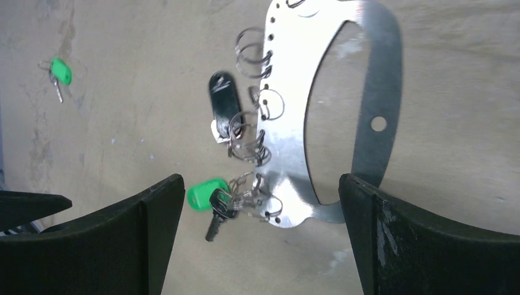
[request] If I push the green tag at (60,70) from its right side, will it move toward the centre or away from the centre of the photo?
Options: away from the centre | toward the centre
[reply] away from the centre
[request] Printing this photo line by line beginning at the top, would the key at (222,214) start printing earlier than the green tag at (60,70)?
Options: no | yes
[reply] no
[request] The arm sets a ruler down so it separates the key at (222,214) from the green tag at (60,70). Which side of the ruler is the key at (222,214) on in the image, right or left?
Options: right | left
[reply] right
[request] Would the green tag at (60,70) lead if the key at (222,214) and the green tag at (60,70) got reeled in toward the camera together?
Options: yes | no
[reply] no
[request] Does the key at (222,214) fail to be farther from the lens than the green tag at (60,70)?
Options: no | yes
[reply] yes
